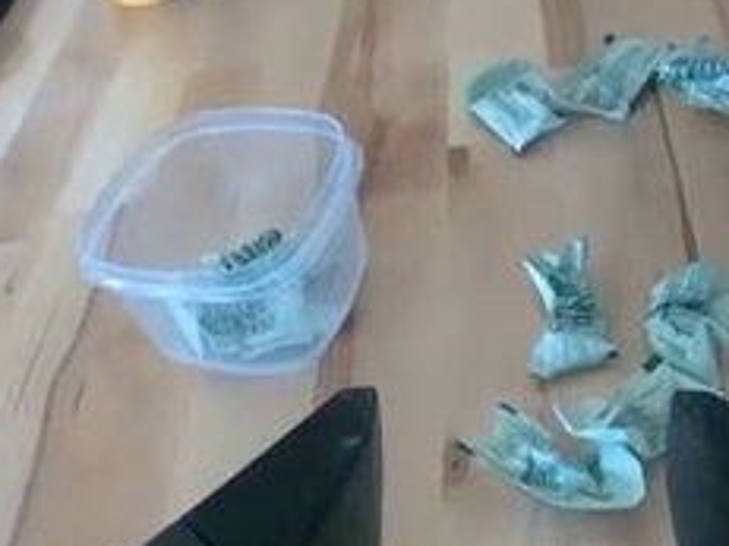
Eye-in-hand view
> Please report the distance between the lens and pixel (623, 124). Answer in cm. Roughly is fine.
Looks like 40 cm.
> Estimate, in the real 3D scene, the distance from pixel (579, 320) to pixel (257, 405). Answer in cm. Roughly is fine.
Roughly 11 cm in a straight line.
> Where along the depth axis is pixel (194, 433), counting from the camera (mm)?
Looks like 341 mm.
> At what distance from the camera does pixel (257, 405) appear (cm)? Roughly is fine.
Close to 34 cm.
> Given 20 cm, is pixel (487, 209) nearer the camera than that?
No
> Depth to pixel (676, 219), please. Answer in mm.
Close to 354 mm.
